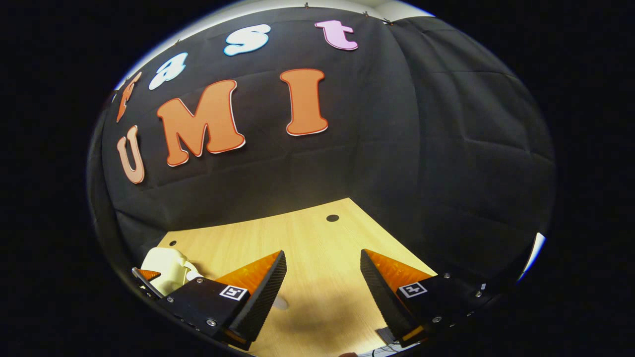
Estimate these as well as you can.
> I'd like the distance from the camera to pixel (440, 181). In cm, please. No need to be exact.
54 centimetres or so.
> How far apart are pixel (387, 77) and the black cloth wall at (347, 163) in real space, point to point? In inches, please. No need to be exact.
roughly 20 inches
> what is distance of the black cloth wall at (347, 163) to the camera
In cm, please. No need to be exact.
It's 70 centimetres away.
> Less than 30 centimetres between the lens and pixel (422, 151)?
No.
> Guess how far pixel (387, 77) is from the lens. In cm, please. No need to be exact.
51 centimetres or so.
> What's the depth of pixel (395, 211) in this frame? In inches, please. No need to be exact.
Roughly 30 inches.
